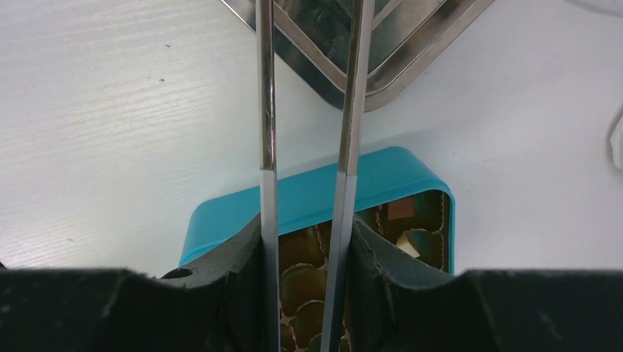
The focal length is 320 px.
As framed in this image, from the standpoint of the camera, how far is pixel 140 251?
24.9cm

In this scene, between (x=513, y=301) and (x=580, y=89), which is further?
(x=580, y=89)

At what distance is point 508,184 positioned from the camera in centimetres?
28.2

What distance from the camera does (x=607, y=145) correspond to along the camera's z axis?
28.0 centimetres

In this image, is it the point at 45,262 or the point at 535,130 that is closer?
the point at 45,262

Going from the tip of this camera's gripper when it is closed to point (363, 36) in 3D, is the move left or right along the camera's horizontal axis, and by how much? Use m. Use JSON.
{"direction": "right", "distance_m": 0.019}

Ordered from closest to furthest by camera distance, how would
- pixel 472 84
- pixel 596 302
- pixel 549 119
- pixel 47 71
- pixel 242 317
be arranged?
pixel 596 302
pixel 242 317
pixel 47 71
pixel 472 84
pixel 549 119

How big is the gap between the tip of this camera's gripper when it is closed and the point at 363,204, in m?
0.054

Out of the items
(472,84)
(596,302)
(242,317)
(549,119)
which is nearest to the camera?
(596,302)

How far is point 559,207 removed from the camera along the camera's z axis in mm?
309

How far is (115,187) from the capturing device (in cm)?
22.0

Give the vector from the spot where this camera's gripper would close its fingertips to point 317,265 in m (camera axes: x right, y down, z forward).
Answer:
(0.007, 0.049, 0.084)

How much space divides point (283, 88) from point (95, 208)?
15.9 cm

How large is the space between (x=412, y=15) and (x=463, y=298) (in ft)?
0.674

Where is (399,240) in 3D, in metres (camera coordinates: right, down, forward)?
(0.066, 0.047, 0.233)

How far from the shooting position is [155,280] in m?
0.040

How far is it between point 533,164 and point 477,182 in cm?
5.3

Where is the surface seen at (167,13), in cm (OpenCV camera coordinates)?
(-7.9, -9.2, 17.6)

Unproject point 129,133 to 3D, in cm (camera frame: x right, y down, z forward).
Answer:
(-11.6, -2.8, 20.4)

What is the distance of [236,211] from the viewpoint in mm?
217

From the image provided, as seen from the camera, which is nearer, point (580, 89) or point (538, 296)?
point (538, 296)

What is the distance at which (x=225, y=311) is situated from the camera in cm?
6.0

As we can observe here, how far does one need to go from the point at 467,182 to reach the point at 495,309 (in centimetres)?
26.9

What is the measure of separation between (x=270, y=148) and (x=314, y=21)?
0.123 m

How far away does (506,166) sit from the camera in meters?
0.272

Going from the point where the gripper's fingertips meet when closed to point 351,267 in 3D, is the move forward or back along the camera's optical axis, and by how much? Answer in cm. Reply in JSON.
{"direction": "back", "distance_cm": 5.0}

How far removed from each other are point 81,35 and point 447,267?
28.0 centimetres
